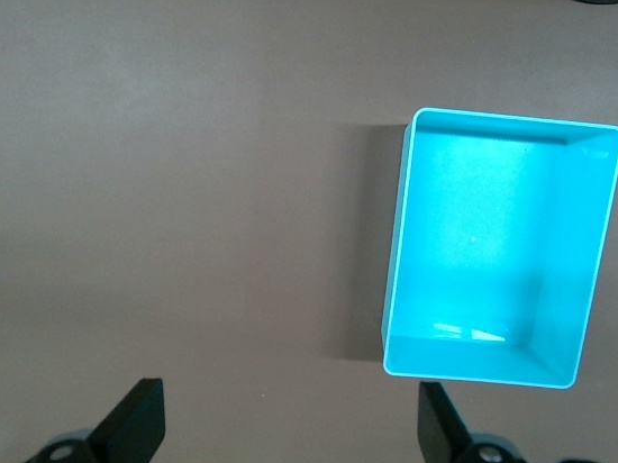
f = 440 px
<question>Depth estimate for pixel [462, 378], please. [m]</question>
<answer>0.532 meters</answer>
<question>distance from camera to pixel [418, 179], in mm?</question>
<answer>595 millimeters</answer>
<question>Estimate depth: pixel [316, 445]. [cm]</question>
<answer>66.9 centimeters</answer>
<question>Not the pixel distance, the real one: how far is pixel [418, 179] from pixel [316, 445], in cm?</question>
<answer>43.3 centimeters</answer>
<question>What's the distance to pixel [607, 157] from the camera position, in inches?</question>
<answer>19.7 inches</answer>
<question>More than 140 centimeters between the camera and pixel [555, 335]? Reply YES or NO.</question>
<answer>NO</answer>
